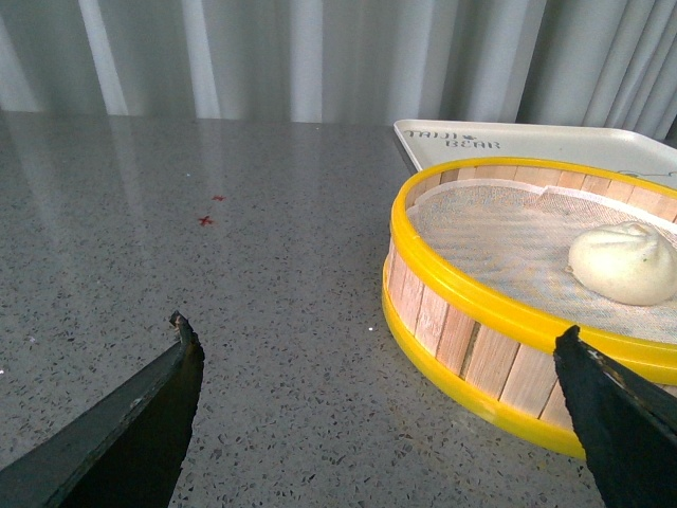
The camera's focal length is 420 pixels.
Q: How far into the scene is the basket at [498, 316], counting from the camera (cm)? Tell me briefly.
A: The depth is 17.7cm.
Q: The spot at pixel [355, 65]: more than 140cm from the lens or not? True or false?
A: false
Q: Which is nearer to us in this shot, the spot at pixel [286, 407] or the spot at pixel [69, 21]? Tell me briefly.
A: The spot at pixel [286, 407] sits closer.
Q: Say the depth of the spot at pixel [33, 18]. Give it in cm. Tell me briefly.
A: Looks like 57.8cm.
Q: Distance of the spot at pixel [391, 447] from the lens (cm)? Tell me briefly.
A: It's about 19.0cm away.
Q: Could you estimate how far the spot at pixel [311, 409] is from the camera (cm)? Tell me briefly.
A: Its depth is about 20.5cm.
